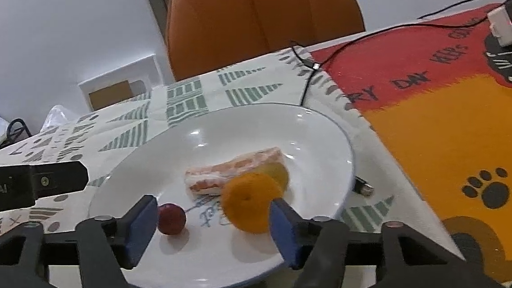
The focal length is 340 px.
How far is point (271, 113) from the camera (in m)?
0.30
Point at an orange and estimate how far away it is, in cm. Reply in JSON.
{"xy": [248, 196], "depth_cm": 21.5}
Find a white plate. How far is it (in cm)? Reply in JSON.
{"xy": [213, 257], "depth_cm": 21.7}
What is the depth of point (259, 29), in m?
0.80
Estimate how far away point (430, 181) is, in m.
0.21
